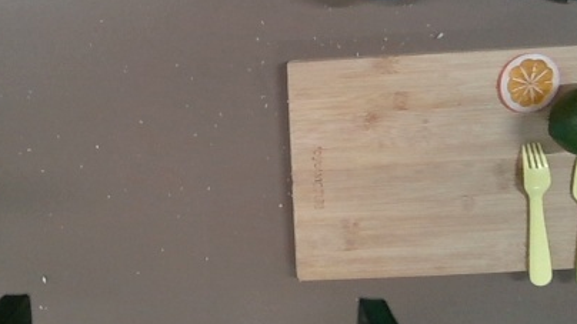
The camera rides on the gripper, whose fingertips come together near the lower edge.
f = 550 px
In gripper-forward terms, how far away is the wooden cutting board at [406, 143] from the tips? 38.6 cm
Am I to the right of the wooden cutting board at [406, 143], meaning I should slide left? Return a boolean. false
